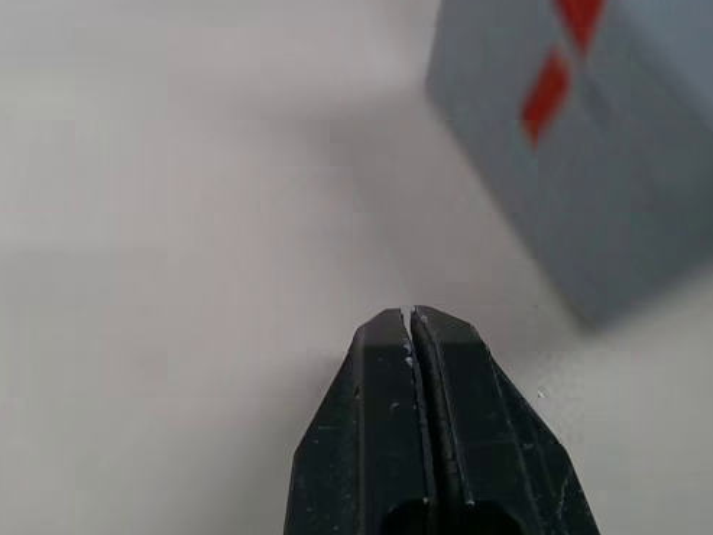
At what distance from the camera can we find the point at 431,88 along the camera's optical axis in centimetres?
13.9

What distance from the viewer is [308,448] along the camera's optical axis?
6.3 cm

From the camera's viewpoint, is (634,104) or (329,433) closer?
(329,433)

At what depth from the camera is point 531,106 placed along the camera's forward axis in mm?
107

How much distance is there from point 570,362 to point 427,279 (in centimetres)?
3.3

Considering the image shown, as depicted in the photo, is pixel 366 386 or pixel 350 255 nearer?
pixel 366 386

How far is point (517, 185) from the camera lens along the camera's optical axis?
12.0cm

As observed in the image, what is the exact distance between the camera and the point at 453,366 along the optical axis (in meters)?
0.07

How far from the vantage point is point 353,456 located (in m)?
0.06

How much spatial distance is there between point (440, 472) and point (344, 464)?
1.0 cm

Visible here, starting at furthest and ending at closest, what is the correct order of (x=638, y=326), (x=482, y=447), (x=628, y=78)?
(x=638, y=326) → (x=628, y=78) → (x=482, y=447)

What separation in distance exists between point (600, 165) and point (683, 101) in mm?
18

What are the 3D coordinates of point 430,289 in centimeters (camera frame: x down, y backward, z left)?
(0.5, -11.8, -1.5)

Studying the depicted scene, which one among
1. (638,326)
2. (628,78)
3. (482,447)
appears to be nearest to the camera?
(482,447)

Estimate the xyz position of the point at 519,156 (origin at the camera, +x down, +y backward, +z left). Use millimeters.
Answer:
(-22, -115, -33)

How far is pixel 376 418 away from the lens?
6.5 cm

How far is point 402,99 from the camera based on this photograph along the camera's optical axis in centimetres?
14.0

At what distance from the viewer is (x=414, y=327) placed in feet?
0.27

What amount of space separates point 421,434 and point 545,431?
0.01m

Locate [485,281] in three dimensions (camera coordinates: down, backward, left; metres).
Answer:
(0.003, -0.120, -0.027)

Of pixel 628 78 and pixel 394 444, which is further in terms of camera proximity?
pixel 628 78

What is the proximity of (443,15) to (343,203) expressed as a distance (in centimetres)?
4.7

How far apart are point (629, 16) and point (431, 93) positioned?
0.06 metres
